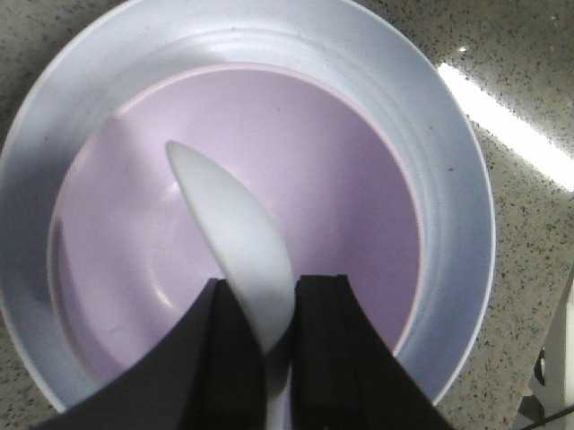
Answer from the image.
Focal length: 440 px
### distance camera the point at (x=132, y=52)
~20.3 centimeters

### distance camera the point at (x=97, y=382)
~14.5 centimeters

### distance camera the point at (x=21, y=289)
~17.0 centimeters

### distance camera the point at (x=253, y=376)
~7.8 centimeters

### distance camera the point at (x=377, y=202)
~18.5 centimeters

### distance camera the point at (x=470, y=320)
~21.6 centimeters

